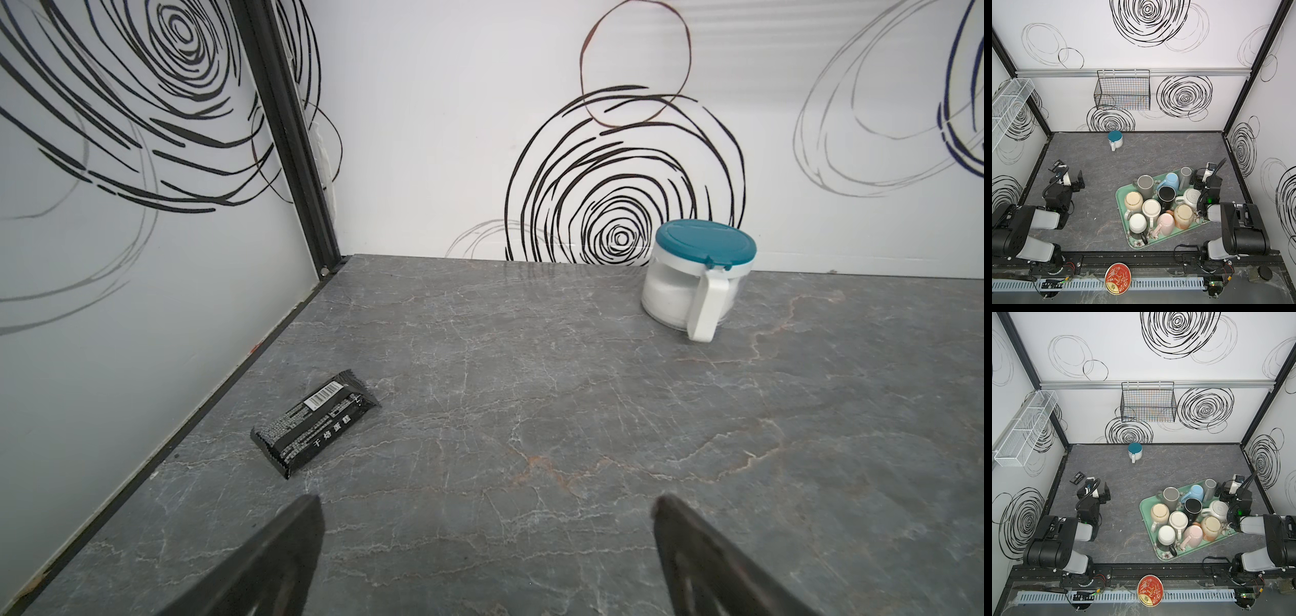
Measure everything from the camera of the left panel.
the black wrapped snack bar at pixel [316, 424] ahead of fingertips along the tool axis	130 mm.
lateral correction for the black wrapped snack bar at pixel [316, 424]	Left.
